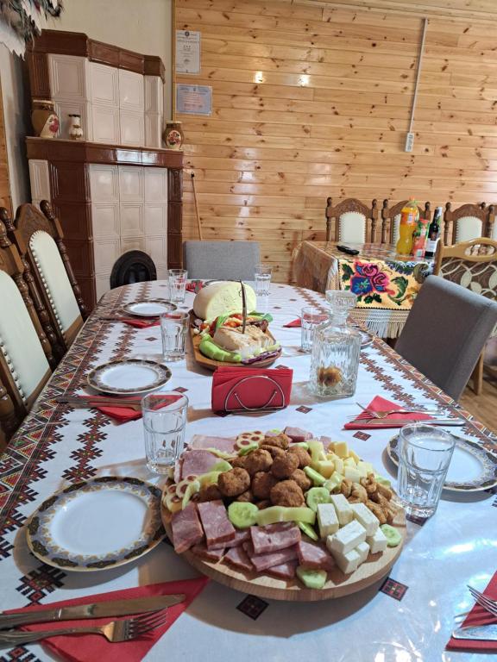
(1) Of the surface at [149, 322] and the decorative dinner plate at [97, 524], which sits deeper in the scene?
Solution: That would be the surface at [149, 322].
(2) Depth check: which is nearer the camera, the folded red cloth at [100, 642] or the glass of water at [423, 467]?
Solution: The folded red cloth is in front.
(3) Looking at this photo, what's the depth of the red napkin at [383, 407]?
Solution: Estimated at 140.7cm.
